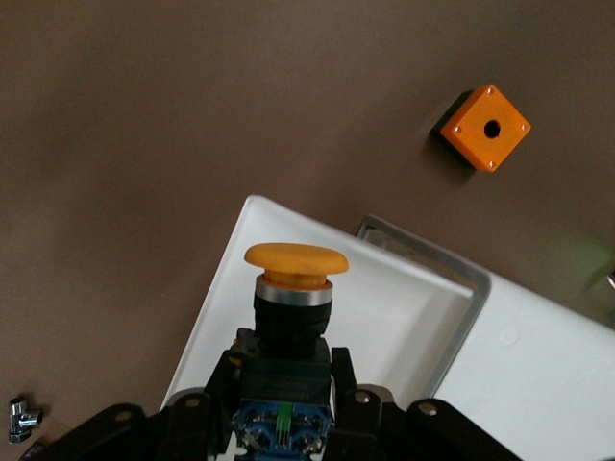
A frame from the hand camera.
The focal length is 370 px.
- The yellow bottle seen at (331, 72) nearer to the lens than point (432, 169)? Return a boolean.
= can't see any yellow bottle
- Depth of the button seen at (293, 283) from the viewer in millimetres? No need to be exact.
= 138
